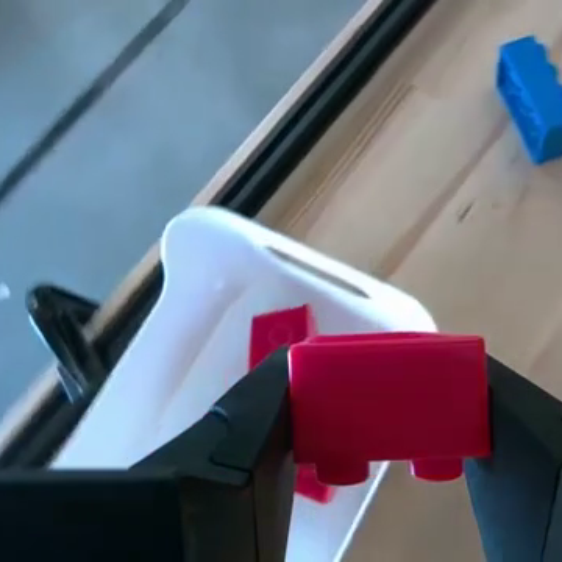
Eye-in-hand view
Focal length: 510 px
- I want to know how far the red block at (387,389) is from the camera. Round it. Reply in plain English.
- The red block at (387,389) is at a depth of 8cm.
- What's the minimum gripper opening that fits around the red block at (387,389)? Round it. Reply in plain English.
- For the red block at (387,389), the width is 2cm.
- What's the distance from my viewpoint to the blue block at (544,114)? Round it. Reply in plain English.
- The range from the camera to the blue block at (544,114) is 27cm.
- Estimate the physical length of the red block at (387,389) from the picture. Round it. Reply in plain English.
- The overall length of the red block at (387,389) works out to 3cm.
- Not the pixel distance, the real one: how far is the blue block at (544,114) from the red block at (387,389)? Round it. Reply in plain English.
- The straight-line distance between the blue block at (544,114) and the red block at (387,389) is 24cm.
